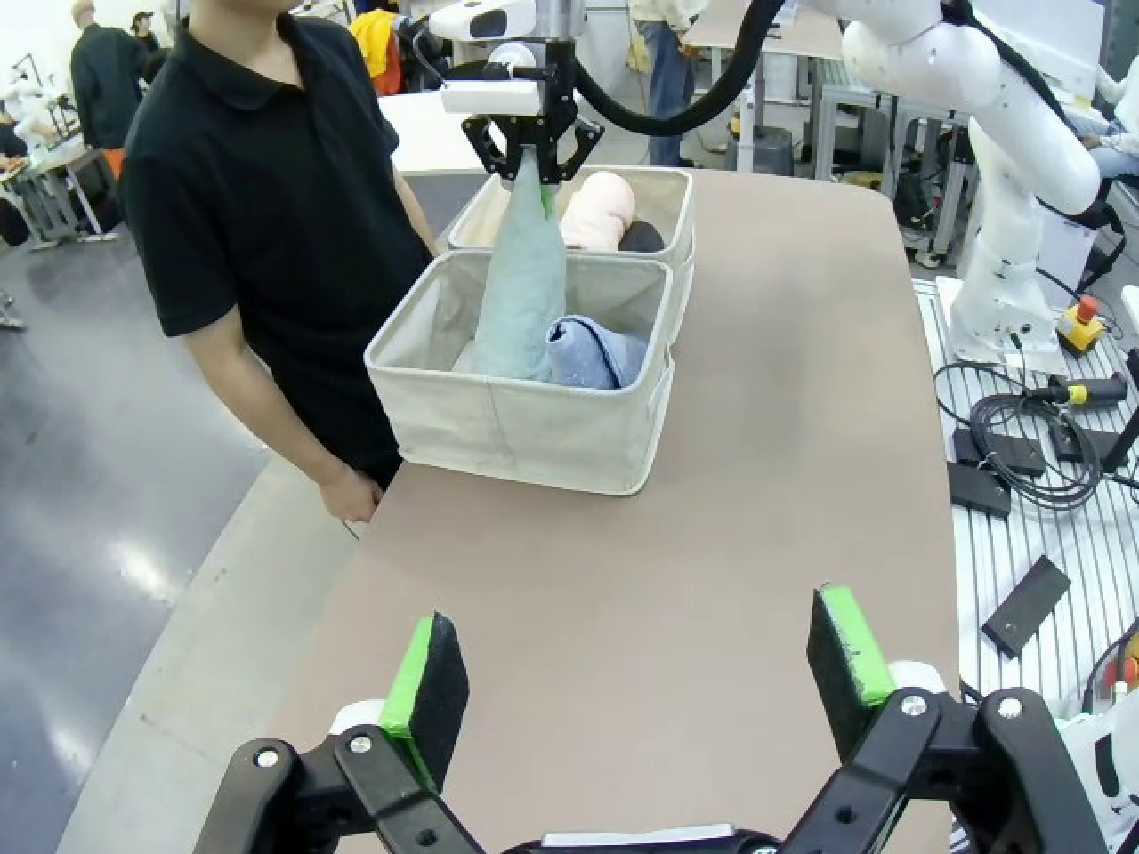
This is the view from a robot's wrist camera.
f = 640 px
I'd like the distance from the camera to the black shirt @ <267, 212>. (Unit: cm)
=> Around 63.9 cm.
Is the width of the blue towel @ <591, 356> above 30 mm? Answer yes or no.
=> Yes.
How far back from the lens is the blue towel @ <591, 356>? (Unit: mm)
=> Around 562 mm.
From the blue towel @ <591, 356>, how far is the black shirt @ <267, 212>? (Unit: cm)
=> Around 40.6 cm.
